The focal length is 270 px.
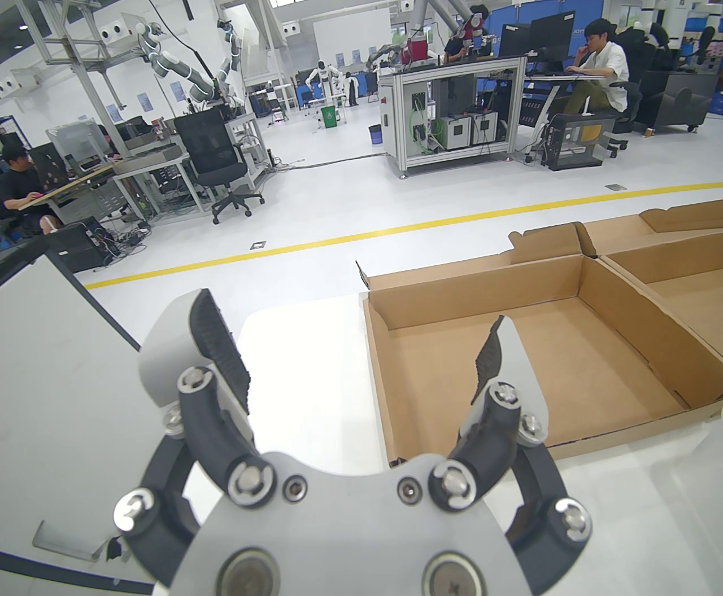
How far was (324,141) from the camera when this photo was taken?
474.7 cm

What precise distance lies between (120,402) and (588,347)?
2.393ft

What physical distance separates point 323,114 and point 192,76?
332.5cm

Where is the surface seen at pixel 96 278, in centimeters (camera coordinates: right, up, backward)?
(-249.1, 23.5, -249.8)

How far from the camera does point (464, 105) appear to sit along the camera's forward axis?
2996 mm

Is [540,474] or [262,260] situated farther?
[262,260]

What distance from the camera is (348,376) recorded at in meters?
0.372

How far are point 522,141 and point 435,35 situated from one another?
1778 mm

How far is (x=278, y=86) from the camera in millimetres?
5713

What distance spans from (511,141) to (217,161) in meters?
3.205

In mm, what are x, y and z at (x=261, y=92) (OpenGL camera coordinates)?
(-1971, 4543, -5613)

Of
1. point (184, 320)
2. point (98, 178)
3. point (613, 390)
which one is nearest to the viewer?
point (184, 320)

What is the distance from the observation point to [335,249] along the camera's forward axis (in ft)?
6.825

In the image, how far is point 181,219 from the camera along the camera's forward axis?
10.645 feet

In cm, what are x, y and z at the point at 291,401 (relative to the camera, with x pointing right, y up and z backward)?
(-8.0, -13.0, -35.5)

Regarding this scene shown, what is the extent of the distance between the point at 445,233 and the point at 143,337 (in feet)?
7.153

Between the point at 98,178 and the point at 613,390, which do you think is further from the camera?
the point at 98,178

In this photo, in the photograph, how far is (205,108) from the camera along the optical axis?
10.911ft

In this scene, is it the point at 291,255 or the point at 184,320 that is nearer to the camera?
the point at 184,320

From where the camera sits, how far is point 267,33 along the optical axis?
4.844 m

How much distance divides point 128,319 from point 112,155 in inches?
118.55

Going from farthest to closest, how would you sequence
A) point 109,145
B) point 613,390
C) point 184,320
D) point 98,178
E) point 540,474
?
point 109,145
point 98,178
point 613,390
point 184,320
point 540,474

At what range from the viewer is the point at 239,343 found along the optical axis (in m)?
0.447
